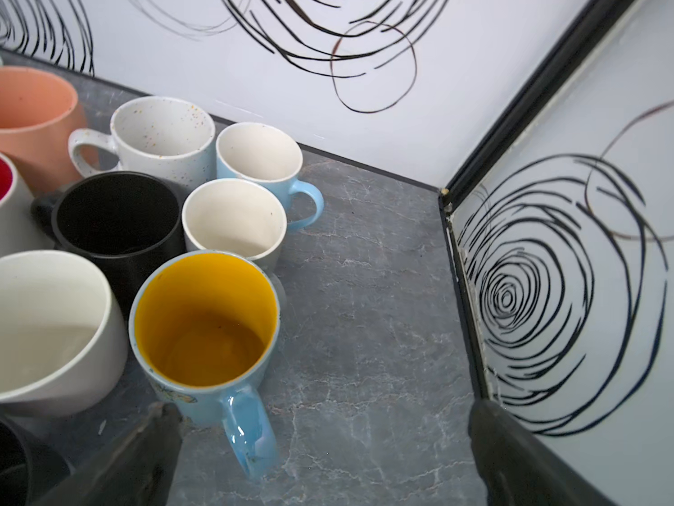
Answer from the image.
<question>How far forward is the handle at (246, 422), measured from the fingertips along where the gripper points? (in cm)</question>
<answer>I'd say 4.5cm.</answer>
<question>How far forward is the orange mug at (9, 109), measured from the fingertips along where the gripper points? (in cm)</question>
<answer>I'd say 25.1cm.</answer>
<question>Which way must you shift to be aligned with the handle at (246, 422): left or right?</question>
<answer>Left, as far as I can tell.</answer>
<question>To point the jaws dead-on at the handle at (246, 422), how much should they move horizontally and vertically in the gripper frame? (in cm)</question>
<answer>You'd move 4.1cm to the left and 6.9cm down.</answer>
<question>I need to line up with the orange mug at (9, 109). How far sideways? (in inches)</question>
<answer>It's 11.6in to the left.</answer>
